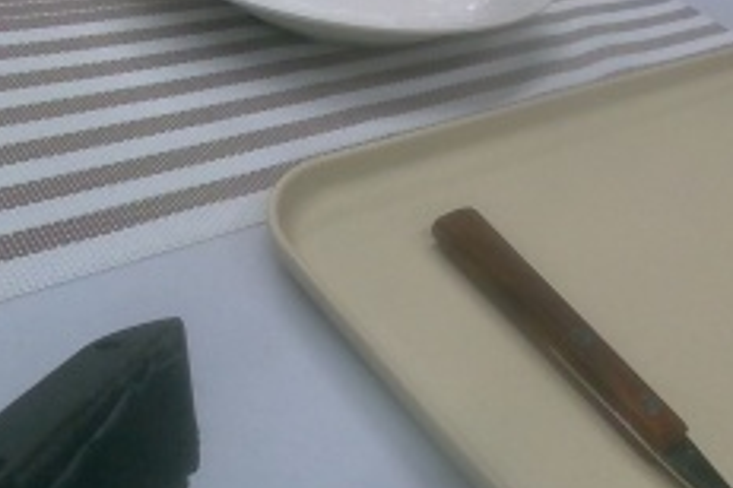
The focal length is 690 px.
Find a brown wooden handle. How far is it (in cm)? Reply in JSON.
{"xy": [480, 251], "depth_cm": 21.6}
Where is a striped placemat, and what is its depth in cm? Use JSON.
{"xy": [74, 115], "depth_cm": 24.7}
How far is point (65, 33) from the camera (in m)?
0.28
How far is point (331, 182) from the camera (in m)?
0.24
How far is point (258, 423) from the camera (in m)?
0.17
